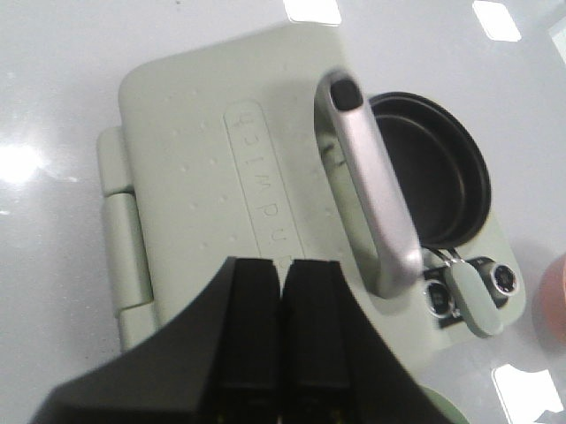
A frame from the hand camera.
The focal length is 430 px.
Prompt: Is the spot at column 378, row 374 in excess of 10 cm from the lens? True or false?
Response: false

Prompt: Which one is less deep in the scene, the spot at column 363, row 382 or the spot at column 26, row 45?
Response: spot at column 363, row 382

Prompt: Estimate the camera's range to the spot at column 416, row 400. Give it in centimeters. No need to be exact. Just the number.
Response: 7

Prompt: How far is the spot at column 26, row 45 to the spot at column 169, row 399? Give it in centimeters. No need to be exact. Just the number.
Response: 43

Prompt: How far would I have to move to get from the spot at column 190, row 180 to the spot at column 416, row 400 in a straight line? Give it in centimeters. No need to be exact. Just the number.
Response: 24

